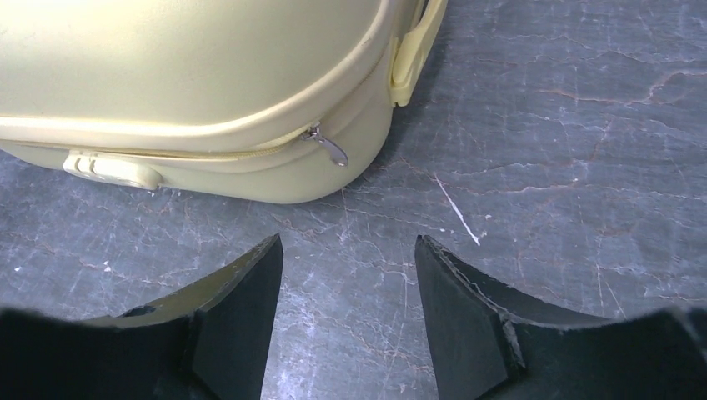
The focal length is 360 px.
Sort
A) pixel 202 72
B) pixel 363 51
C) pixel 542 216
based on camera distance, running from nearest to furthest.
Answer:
pixel 202 72 < pixel 363 51 < pixel 542 216

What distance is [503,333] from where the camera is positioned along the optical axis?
0.204 feet

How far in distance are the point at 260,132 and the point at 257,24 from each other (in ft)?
0.16

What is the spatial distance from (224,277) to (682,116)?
0.34 m

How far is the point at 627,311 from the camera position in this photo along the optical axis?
219 millimetres

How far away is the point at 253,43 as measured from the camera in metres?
0.14

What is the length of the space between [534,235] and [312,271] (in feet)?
0.54

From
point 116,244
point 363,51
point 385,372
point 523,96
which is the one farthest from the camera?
point 116,244

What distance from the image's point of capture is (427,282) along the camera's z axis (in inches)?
4.85

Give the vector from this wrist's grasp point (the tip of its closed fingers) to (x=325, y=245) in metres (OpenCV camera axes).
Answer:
(-0.019, 0.018, 0.137)

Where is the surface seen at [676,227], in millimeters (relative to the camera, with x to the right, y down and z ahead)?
(212, 17, 233)

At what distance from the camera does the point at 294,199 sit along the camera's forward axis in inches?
10.18

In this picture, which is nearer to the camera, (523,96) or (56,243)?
(523,96)

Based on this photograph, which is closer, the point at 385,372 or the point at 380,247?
the point at 385,372

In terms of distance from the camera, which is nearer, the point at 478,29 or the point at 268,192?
the point at 268,192

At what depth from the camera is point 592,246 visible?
0.24 meters

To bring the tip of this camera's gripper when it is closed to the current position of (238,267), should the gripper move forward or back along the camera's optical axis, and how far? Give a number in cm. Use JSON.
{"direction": "back", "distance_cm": 4.4}

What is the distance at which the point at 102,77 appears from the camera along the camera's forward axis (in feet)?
0.54

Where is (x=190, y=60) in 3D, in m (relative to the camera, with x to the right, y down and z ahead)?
(-0.066, -0.058, 0.147)

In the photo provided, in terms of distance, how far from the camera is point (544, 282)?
237 mm

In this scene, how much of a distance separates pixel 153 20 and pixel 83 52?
4.2 cm

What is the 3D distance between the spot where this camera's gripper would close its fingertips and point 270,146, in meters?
0.07

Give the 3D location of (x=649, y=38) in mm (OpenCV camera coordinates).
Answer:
(252, -138, 303)

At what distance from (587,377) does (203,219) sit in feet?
1.07

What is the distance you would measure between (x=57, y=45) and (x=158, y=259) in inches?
8.10

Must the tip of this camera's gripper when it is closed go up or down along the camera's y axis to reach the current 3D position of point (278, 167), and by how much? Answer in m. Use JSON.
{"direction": "up", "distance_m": 0.037}

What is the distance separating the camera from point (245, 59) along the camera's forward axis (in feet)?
0.48
